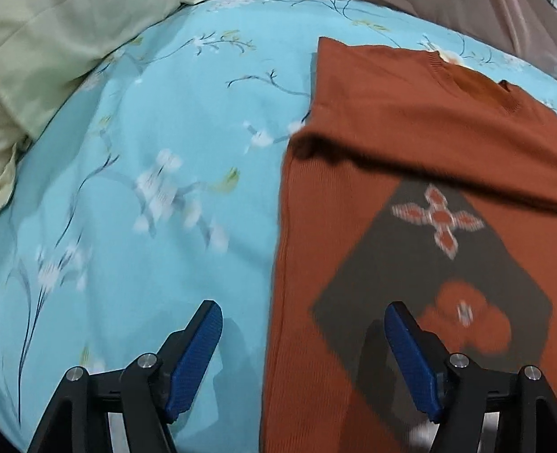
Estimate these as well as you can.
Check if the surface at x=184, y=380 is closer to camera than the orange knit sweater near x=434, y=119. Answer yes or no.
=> yes
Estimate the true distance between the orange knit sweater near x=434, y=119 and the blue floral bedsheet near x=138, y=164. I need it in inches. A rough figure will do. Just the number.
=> 10
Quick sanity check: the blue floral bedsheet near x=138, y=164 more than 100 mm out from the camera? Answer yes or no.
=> yes
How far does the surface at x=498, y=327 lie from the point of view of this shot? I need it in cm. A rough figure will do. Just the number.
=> 11
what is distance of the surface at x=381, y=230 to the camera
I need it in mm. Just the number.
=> 148
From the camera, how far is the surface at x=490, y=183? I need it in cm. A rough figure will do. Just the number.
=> 17
